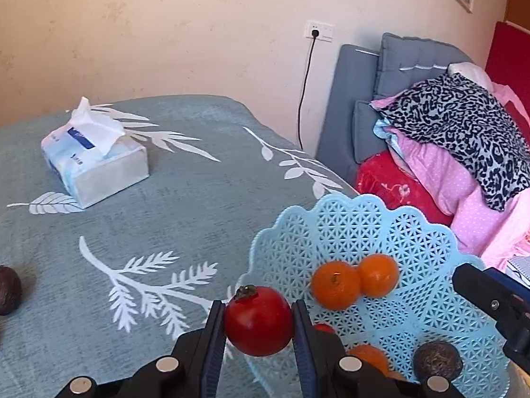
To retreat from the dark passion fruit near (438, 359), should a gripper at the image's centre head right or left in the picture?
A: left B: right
A
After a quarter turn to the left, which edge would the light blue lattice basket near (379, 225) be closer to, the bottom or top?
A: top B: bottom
A
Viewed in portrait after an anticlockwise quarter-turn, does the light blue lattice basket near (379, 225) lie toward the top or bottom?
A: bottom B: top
B
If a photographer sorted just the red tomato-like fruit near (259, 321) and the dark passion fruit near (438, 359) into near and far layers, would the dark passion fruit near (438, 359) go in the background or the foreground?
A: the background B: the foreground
A
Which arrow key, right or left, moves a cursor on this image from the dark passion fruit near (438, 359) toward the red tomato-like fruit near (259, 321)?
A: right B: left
B
